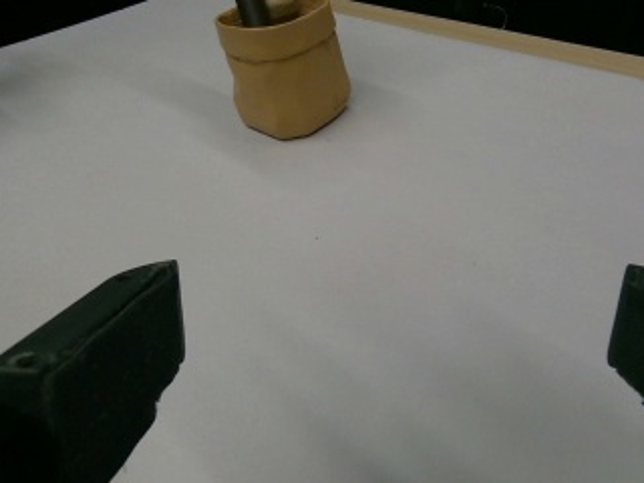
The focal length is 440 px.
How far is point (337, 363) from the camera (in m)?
0.184
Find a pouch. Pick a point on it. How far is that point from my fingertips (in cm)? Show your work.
Where the fingertips would meet: at (386, 266), depth ≈ 11.2 cm
Pouch: at (284, 69), depth ≈ 27.6 cm
Forward = object depth − fingertip depth = 27.6 − 11.2 = 16.4 cm
Right of the fingertips ≈ -5.1 cm
Down from the fingertips ≈ -11.5 cm
Total distance = √(forward² + right² + down²) = √(16.4² + (-5.1)² + (-11.5)²) = 20.7 cm
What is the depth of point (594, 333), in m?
0.181
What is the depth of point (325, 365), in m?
0.183
